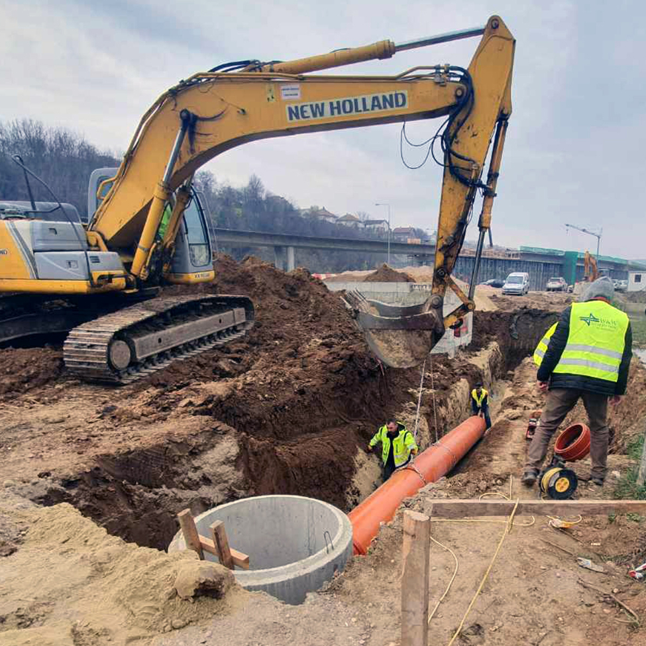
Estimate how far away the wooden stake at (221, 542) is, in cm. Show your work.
Edge pixels: (216, 521), (230, 569)
Real size ≈ 36.3 cm
Size in pixels = √((230 − 216)² + (569 − 521)²) = 50 px
Focal length ≈ 490 px
Depth = focal length × real size / size in pixels = 490 × 36.3 / 50 = 355.7 cm
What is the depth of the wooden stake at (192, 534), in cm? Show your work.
Edge pixels: (186, 508), (200, 559)
Real size ≈ 38.3 cm
Size in pixels = √((200 − 186)² + (559 − 508)²) = 53 px
Depth = focal length × real size / size in pixels = 490 × 38.3 / 53 = 354.1 cm
